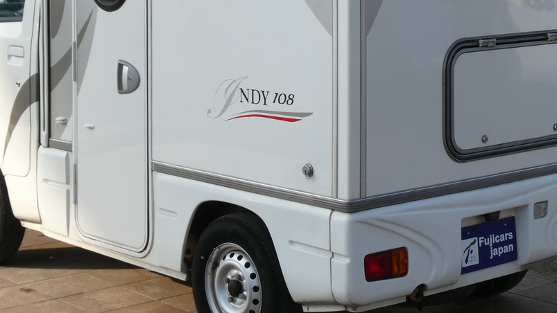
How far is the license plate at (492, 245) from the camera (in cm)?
522.5
